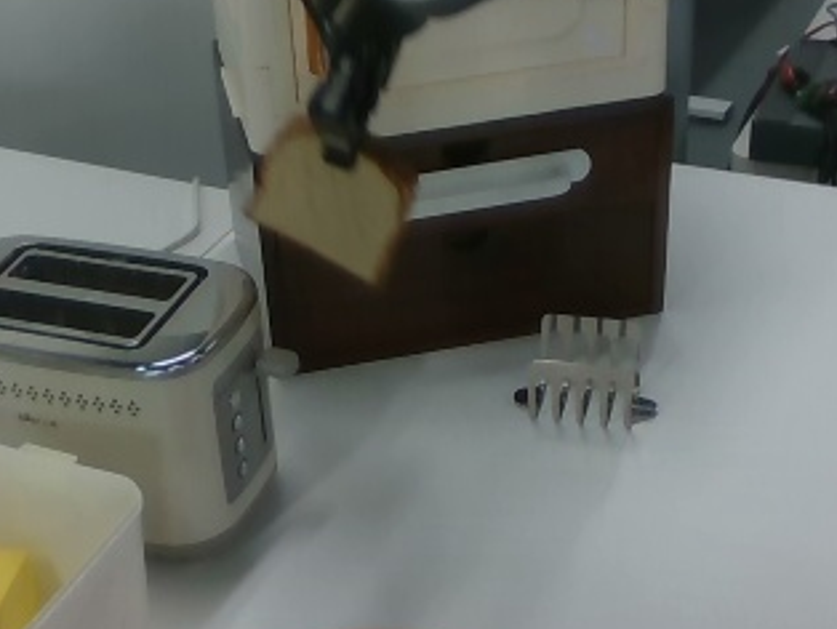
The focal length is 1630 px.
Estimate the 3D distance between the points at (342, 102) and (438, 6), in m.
0.19
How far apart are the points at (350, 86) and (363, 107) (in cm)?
2.5
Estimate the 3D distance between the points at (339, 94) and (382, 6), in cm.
6.4
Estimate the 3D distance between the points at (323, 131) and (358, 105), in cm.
2.8
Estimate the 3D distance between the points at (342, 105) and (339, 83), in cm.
1.4
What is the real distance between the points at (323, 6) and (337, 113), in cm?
6.5
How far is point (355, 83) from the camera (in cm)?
101.8
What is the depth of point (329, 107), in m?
1.01
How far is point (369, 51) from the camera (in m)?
1.01
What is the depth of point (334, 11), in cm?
99.0
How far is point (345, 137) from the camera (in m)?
1.04
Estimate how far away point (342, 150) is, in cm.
108.4
